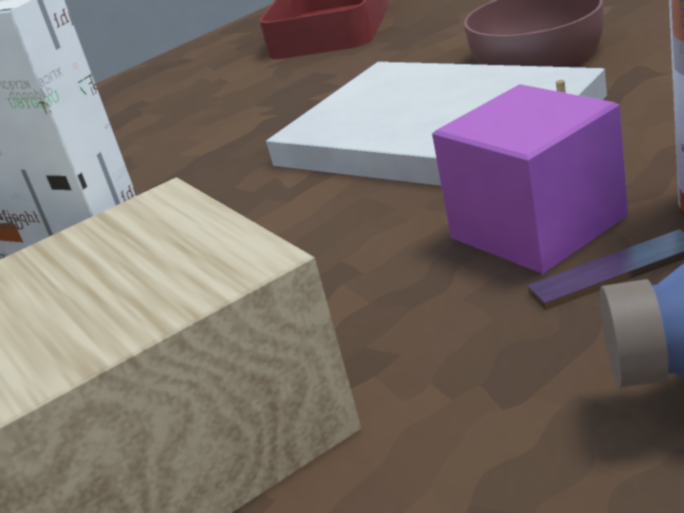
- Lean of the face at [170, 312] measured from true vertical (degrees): 90°
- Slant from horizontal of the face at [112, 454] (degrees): 90°
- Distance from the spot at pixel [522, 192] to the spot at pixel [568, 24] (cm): 20.5 centimetres
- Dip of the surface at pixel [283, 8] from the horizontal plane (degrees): 90°
